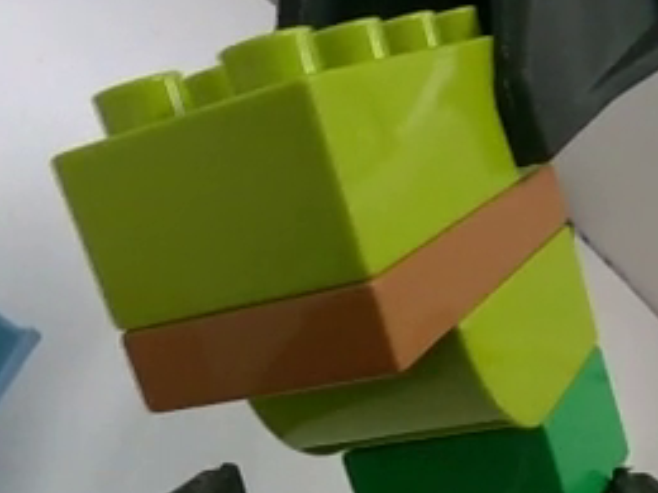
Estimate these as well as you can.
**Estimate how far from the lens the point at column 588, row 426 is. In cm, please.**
Depth: 13.1 centimeters.

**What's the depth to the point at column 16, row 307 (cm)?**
Its depth is about 40.6 centimeters.

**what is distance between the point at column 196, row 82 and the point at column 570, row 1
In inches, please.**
Somewhere around 2.5 inches.

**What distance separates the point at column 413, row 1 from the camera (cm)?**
That's 16.4 centimeters.

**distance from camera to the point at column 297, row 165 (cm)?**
Close to 9.5 centimeters.

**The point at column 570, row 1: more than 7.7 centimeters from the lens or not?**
yes

